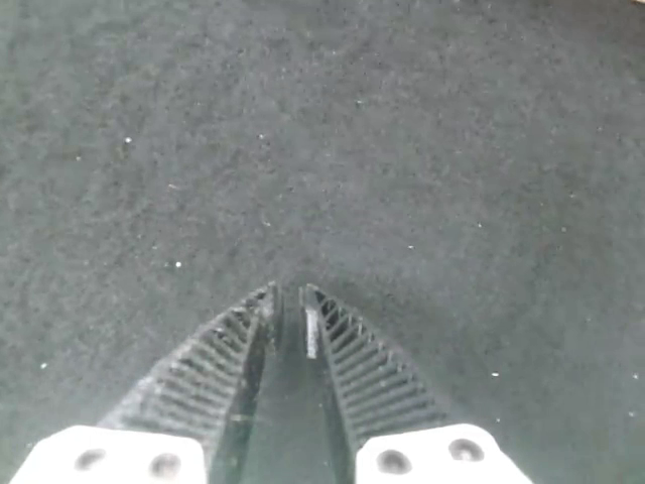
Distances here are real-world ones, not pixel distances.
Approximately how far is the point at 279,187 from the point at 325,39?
0.162ft

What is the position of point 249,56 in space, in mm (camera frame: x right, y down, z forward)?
(-21, -56, 142)

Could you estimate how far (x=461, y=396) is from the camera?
0.143 meters

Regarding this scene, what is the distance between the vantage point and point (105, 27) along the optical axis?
137mm

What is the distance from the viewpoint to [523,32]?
154mm

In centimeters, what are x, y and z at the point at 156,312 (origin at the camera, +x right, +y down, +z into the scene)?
(-4.7, 2.2, 13.3)

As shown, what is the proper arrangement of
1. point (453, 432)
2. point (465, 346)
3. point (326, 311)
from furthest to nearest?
point (465, 346) > point (326, 311) > point (453, 432)

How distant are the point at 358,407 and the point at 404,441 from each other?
0.013 metres

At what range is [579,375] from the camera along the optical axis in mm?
148

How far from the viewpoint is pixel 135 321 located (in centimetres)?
13.2

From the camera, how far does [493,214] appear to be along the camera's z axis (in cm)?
14.8

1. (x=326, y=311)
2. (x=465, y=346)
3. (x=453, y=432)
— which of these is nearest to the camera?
(x=453, y=432)

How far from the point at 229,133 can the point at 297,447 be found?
96 millimetres

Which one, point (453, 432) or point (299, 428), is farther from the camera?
point (299, 428)

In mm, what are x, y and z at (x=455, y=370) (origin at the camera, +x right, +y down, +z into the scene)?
(43, 42, 143)

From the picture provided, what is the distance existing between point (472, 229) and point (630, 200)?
0.058m

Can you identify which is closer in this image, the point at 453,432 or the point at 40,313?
the point at 453,432

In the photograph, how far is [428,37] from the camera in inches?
5.90

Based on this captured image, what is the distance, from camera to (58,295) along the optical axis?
0.130 m

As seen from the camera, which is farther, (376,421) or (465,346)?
(465,346)

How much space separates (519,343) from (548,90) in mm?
85

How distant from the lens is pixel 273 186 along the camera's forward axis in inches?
5.51
